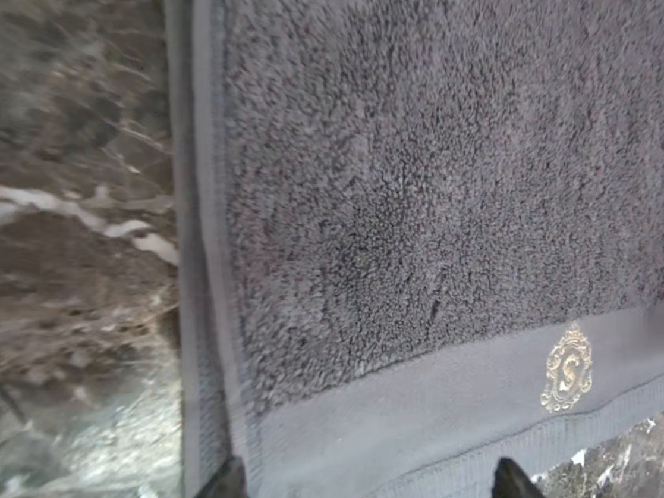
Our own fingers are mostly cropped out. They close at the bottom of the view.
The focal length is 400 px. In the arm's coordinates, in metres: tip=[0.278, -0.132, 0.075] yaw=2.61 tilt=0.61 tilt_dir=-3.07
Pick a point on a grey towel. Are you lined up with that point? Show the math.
Grey towel: pixel (478, 76)
Going straight down, the gripper lands at: (276, 379)
Error right in the image: about 0.086 m
Error up in the image: about 0.108 m
Image right, in the arm's axes = (cos(yaw), sin(yaw)) = (cos(2.61), sin(2.61)) = (-0.862, 0.507)
Image up, in the arm's axes = (-sin(yaw), cos(yaw)) = (-0.507, -0.862)
Move = error right * image right + error up * image up = 0.086 * (-0.862, 0.507) + 0.108 * (-0.507, -0.862) = (-0.129, -0.049) m
Target = tip + move = (0.278, -0.132) + (-0.129, -0.049) = (0.149, -0.181) m
Distance to move = sqrt((-0.129)^2 + (-0.049)^2) = 0.138 m
Lined up (within 0.02 m)? 0.138 >= 0.02, so no
